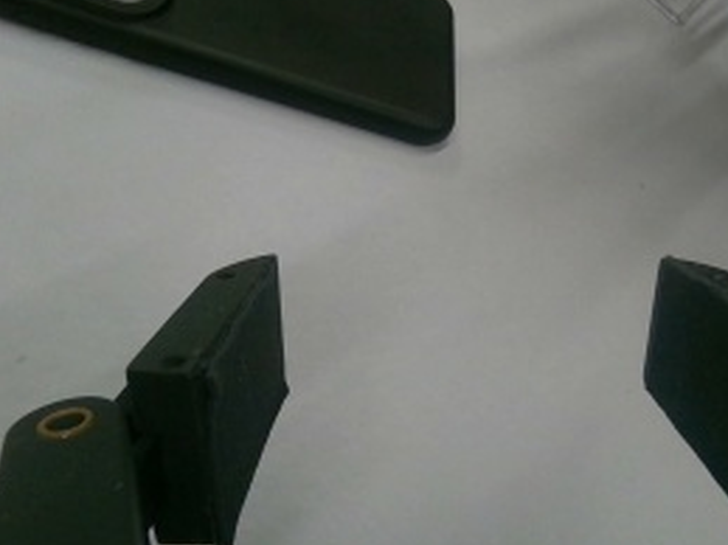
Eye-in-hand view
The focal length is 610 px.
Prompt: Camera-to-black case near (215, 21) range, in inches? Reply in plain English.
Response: I'd estimate 7.8 in.

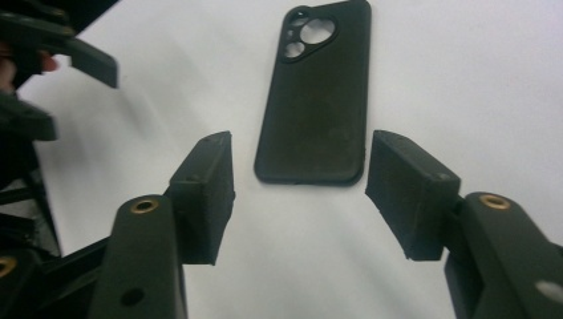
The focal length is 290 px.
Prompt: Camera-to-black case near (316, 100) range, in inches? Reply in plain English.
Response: I'd estimate 8.4 in.

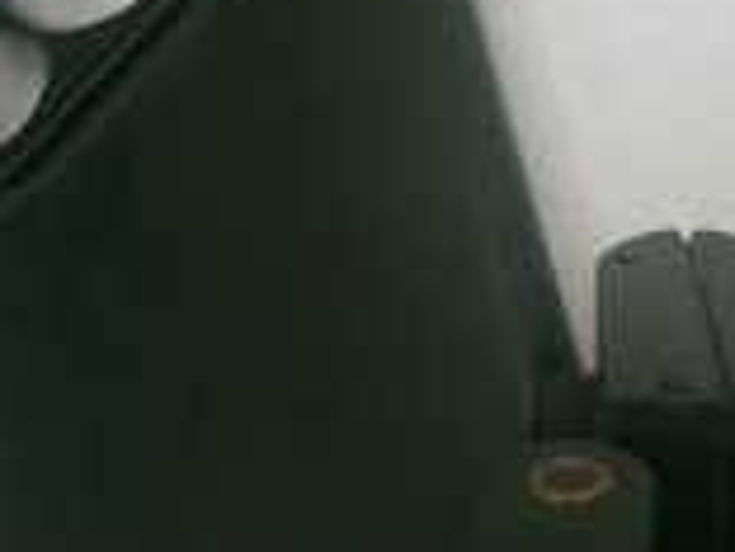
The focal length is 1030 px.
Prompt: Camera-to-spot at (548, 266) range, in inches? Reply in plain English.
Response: I'd estimate 4.0 in.

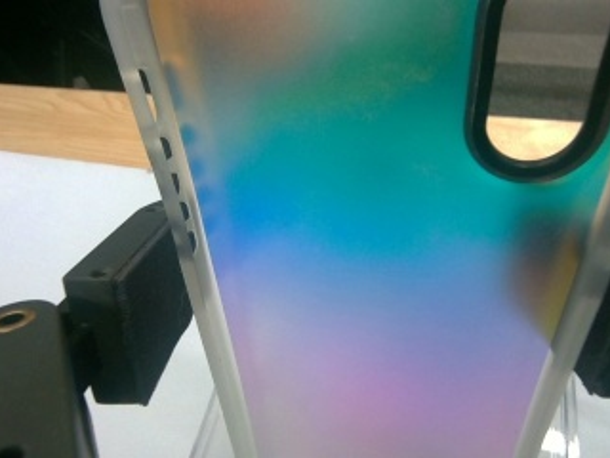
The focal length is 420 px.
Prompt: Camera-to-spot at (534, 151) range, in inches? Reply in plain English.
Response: I'd estimate 10.2 in.

